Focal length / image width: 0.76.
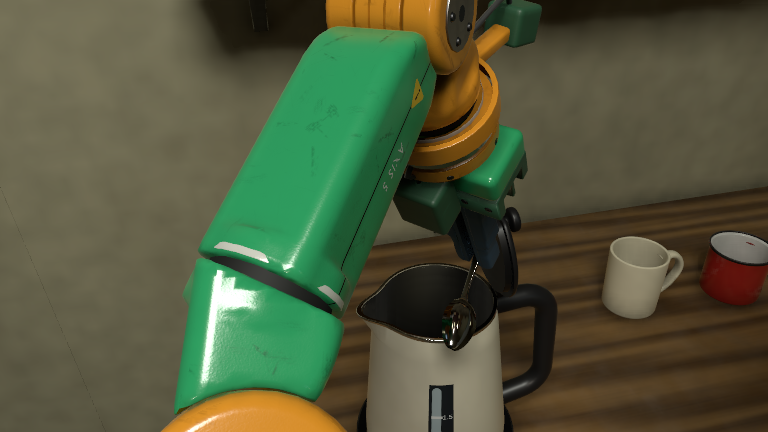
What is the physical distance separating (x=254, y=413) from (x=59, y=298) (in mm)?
940

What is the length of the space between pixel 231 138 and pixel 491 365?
527 millimetres

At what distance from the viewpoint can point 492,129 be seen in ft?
0.967

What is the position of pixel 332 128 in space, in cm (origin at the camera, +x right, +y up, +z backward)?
(-1.8, 3.1, -20.4)

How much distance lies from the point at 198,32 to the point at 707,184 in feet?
3.150

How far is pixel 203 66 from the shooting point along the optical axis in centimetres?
82.0

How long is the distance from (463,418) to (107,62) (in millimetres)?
645

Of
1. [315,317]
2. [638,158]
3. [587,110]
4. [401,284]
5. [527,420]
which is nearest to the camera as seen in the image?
[315,317]

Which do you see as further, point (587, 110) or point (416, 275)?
point (587, 110)

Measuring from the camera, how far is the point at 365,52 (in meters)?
0.218

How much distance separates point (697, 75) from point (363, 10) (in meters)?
0.952

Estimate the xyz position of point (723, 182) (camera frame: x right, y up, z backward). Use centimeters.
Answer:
(66.1, 6.5, -113.9)

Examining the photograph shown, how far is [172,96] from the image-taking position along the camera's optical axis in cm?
83.2

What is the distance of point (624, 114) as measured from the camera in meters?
1.010

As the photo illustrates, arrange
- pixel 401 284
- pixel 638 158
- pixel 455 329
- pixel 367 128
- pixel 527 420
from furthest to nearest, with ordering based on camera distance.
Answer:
pixel 638 158
pixel 527 420
pixel 401 284
pixel 455 329
pixel 367 128

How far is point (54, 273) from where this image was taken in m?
0.933

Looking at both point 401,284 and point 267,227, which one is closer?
point 267,227

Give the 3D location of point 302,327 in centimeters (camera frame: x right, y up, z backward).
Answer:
(-2.5, -3.5, -18.1)

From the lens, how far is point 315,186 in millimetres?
194

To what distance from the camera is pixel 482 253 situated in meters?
0.422

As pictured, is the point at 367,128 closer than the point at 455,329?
Yes

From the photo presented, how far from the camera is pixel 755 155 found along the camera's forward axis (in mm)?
1121

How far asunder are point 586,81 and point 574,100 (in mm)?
35
